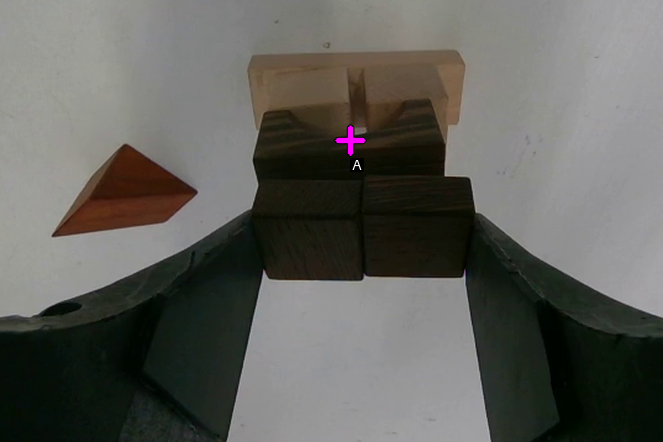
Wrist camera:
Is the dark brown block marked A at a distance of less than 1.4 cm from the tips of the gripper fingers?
no
